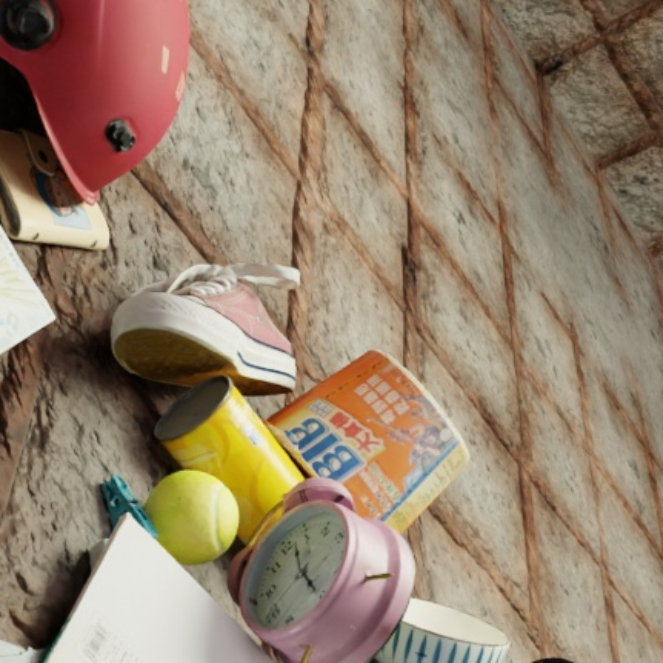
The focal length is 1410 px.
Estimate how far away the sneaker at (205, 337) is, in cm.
105.8
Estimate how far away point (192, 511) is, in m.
0.93
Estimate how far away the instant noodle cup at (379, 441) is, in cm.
112.3
